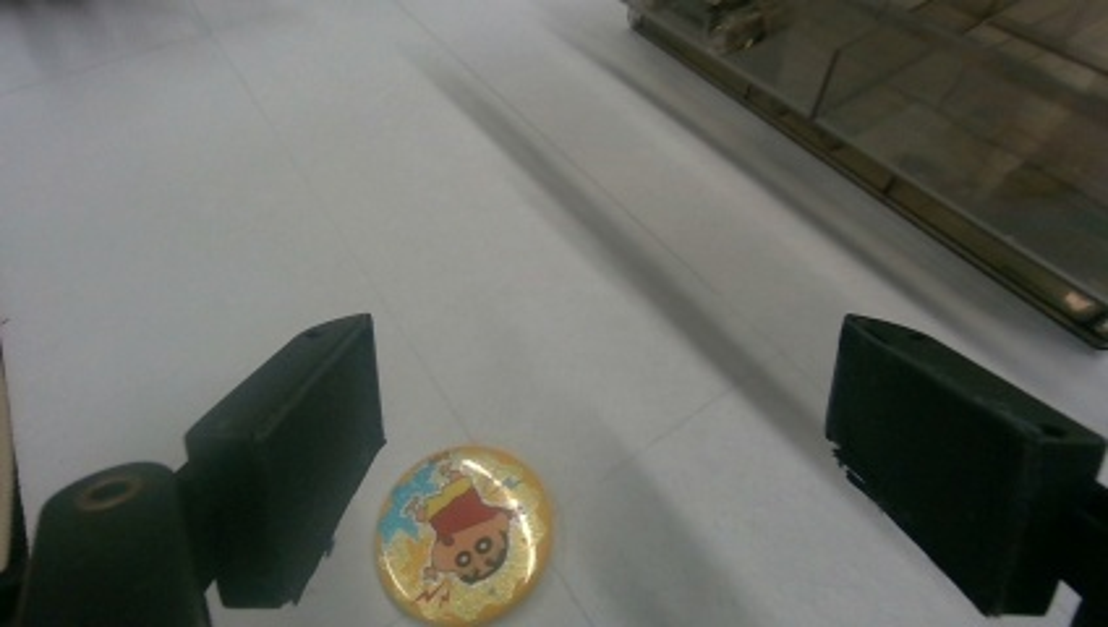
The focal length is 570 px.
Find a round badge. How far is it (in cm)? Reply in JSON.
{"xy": [463, 529], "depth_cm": 13.9}
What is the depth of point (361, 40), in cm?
28.4
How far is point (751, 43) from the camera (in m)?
0.133
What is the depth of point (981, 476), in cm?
6.7
